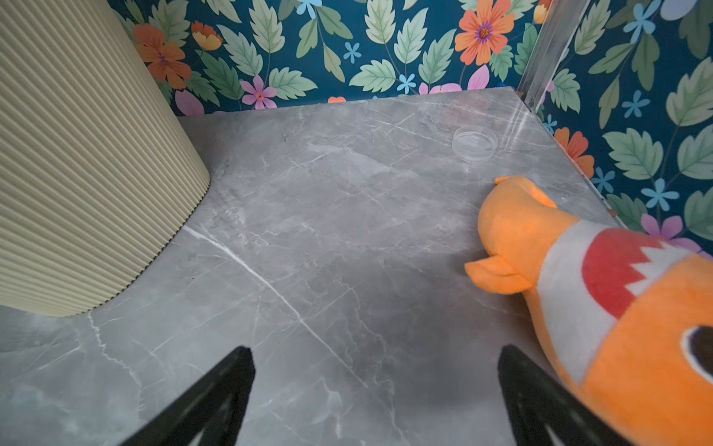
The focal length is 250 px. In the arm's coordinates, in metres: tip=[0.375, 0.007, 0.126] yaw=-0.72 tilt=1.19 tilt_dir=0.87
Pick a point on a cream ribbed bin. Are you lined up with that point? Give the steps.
Cream ribbed bin: at (105, 178)
Where the gripper would land if lowered vertically: (378, 405)
Offset right in the image ≈ -0.212 m
Offset up in the image ≈ 0.127 m
Image right, in the arm's axes = (cos(yaw), sin(yaw)) = (cos(-0.72), sin(-0.72)) = (0.752, -0.659)
Image up, in the arm's axes = (-sin(yaw), cos(yaw)) = (0.659, 0.752)
Move = offset right * image right + offset up * image up = -0.212 * (0.752, -0.659) + 0.127 * (0.659, 0.752) = (-0.076, 0.235) m
Goal = tip + move = (0.375, 0.007) + (-0.076, 0.235) = (0.299, 0.242) m
Length of the move = sqrt((-0.076)^2 + 0.235^2) = 0.247 m
Lined up (within 0.02 m)? 0.247 >= 0.02, so no
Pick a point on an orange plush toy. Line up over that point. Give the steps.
Orange plush toy: at (617, 291)
Where the gripper would land if lowered vertically: (378, 405)
Offset right in the image ≈ 0.130 m
Offset up in the image ≈ 0.035 m
Image right, in the arm's axes = (cos(yaw), sin(yaw)) = (cos(-0.72), sin(-0.72)) = (0.752, -0.659)
Image up, in the arm's axes = (-sin(yaw), cos(yaw)) = (0.659, 0.752)
Move = offset right * image right + offset up * image up = 0.130 * (0.752, -0.659) + 0.035 * (0.659, 0.752) = (0.121, -0.059) m
Goal = tip + move = (0.375, 0.007) + (0.121, -0.059) = (0.496, -0.052) m
Length of the move = sqrt(0.121^2 + (-0.059)^2) = 0.135 m
Lined up already (within 0.02 m)? 0.135 >= 0.02, so no
